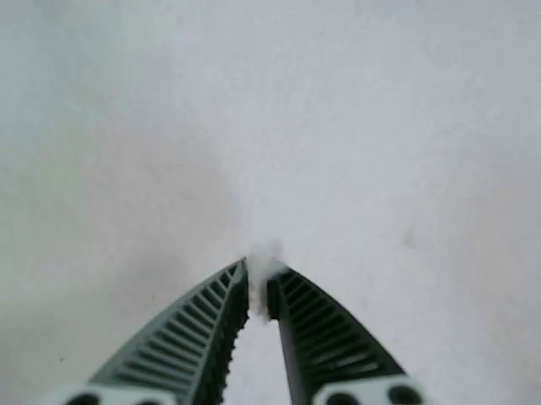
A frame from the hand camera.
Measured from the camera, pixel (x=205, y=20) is 0.15 meters away.
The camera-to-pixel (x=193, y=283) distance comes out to 0.14 meters.
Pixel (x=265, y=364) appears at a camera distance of 0.14 meters.
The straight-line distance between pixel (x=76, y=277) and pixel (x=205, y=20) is 0.11 meters.
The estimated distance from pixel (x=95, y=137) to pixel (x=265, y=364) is 0.10 meters.
